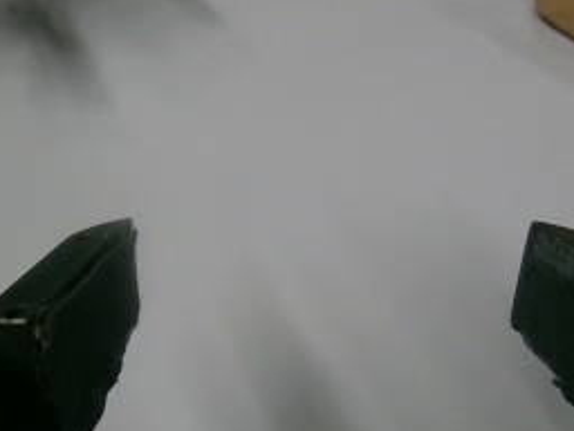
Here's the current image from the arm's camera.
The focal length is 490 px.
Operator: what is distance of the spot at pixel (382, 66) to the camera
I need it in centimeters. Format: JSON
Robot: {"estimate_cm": 27.1}
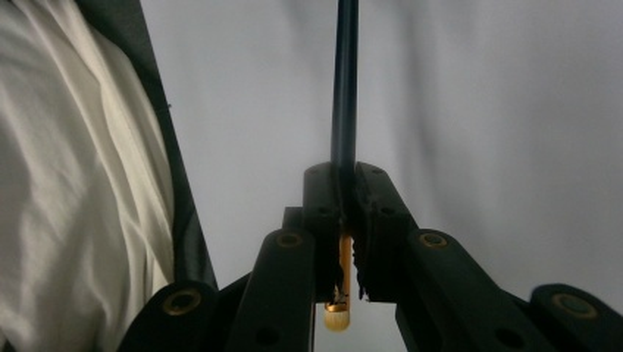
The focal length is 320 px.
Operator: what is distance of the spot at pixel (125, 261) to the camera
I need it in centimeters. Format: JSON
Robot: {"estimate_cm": 25.8}
